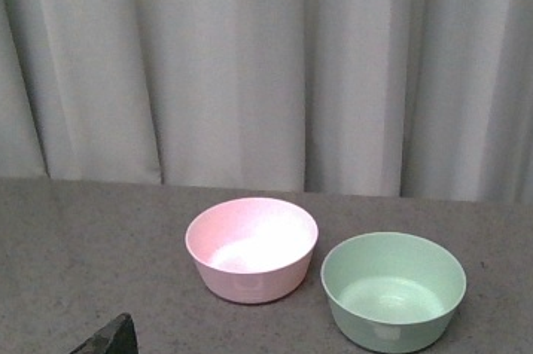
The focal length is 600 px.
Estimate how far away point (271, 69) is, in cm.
62.2
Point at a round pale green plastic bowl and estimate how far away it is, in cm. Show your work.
Position in the image: (393, 286)
Opposite edges: (326, 293), (463, 293)
Size in the image = 463 − 326 = 137 px
Real size ≈ 11.3 cm
Depth = focal length × real size ÷ size in the image = 600 × 11.3 ÷ 137 = 49.5 cm
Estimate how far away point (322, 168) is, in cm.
71.5
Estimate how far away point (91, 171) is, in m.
0.706
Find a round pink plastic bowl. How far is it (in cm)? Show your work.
Position in the image: (250, 246)
Opposite edges: (188, 250), (311, 250)
Size in the image = 311 − 188 = 123 px
Real size ≈ 11.3 cm
Depth = focal length × real size ÷ size in the image = 600 × 11.3 ÷ 123 = 55.1 cm
